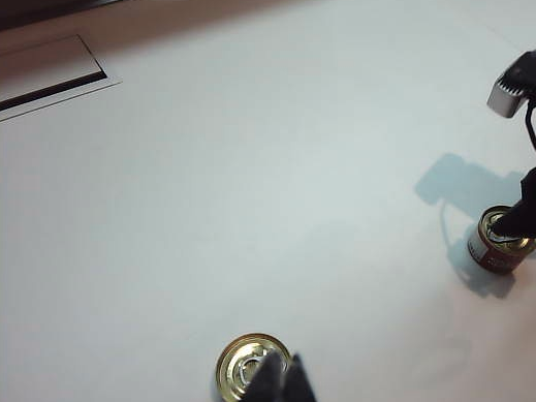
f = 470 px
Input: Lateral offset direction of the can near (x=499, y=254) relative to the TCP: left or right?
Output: right
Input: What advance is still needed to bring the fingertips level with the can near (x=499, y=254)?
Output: 11.0 in
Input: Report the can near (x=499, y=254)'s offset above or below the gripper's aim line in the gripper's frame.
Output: 7.3 in down
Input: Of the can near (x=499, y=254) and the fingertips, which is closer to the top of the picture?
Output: the can near (x=499, y=254)
